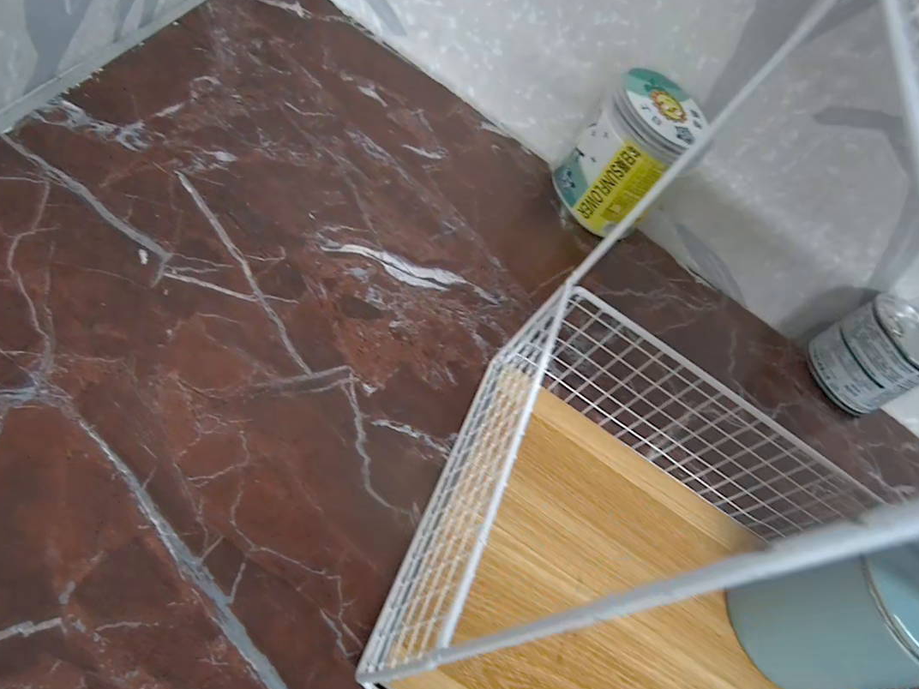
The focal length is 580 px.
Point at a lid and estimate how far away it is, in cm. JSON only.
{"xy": [661, 109], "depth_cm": 41.0}
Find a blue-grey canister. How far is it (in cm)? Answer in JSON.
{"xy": [884, 619], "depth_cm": 26.7}
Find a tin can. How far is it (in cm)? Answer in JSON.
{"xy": [878, 351], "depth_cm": 45.3}
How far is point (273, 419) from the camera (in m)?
0.30
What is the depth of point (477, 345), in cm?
37.0
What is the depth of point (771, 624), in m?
0.31
